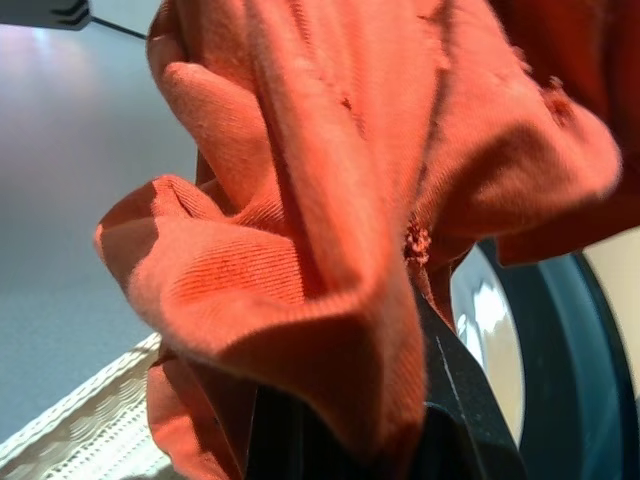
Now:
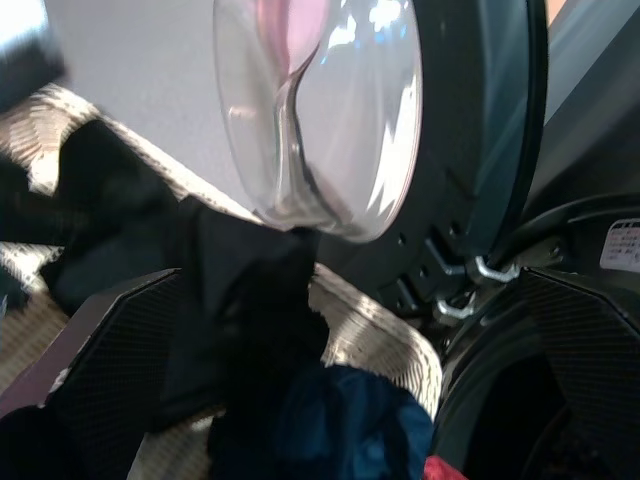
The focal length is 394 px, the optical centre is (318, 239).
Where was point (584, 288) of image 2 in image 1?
on the gripper
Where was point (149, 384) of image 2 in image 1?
on the gripper
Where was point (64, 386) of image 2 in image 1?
on the gripper
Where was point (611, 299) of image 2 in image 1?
on the gripper
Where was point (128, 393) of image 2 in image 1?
on the gripper
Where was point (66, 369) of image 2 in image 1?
on the gripper
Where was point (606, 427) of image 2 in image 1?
on the gripper
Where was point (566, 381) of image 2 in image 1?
on the gripper
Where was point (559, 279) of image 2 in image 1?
on the gripper
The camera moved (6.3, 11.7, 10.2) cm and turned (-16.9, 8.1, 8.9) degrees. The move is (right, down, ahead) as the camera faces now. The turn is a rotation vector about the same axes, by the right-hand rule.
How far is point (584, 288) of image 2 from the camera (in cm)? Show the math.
In image 1: it moves with the camera, so can't triangulate
Depth ≈ 8.2 cm
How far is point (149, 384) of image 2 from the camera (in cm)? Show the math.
In image 1: it moves with the camera, so can't triangulate
Depth ≈ 8.7 cm
